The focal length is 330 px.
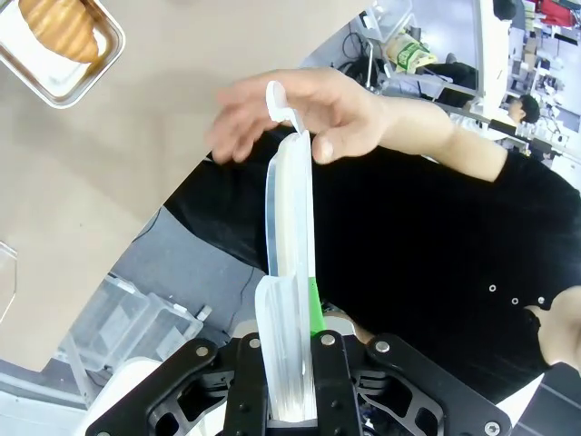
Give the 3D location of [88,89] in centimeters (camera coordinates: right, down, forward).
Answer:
(-25.6, -17.1, 33.9)

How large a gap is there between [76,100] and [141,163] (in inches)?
6.16

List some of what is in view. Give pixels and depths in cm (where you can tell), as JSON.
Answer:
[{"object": "uncovered container", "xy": [77, 77], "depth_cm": 34.4}, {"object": "clear lid", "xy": [288, 273]}]

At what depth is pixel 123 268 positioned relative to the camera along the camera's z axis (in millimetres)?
1478

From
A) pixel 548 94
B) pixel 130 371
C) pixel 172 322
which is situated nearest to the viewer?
pixel 130 371

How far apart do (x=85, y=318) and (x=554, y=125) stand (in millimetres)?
5727

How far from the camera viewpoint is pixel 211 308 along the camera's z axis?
6.627 ft

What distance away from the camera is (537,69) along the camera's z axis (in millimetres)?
3661

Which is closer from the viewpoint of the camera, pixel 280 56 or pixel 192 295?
pixel 280 56

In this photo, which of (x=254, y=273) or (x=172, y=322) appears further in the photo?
(x=254, y=273)

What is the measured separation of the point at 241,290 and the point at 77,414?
1.38 meters

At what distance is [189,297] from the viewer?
1.85 metres

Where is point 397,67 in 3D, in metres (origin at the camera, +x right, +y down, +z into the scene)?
(0.768, -1.135, 2.125)

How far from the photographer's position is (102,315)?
146.7 cm

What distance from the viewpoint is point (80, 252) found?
448mm

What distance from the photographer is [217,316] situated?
2087mm

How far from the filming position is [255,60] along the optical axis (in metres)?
0.53

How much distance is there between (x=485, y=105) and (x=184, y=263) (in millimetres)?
2040
